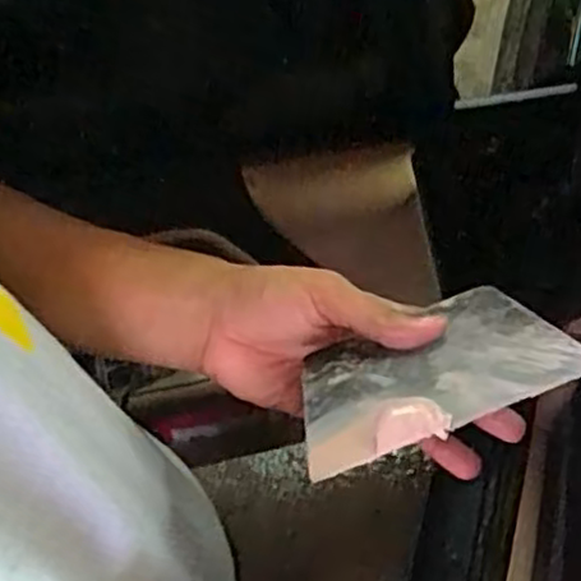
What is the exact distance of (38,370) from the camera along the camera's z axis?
365mm

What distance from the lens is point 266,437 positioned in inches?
41.53

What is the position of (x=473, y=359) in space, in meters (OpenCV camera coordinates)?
(0.092, 0.035, 0.402)

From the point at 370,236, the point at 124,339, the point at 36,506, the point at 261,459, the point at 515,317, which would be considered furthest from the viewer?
the point at 261,459

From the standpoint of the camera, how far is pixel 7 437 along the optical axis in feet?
1.098

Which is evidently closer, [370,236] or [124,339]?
[124,339]

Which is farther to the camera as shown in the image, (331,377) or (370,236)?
(370,236)

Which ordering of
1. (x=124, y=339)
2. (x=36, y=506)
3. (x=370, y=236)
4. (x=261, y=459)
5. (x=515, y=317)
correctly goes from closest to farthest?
(x=36, y=506), (x=515, y=317), (x=124, y=339), (x=370, y=236), (x=261, y=459)

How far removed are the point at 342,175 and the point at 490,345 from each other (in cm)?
29.2

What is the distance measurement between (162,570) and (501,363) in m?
0.205

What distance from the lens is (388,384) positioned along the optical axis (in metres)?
0.405

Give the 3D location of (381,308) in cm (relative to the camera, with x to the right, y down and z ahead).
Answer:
(4.8, 1.0, 42.4)

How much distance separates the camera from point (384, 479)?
1.502m

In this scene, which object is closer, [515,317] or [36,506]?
[36,506]

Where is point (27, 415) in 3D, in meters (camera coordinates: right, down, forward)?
(-0.110, 0.053, 0.348)

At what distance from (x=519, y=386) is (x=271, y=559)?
1.266m

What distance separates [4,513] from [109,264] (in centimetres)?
17.0

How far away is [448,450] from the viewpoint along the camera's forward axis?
43.9cm

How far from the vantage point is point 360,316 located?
0.423 meters

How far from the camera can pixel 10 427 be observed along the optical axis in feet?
1.107

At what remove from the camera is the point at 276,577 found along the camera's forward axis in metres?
1.526

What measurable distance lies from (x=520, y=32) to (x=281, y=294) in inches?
62.43

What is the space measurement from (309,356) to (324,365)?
0.013 m
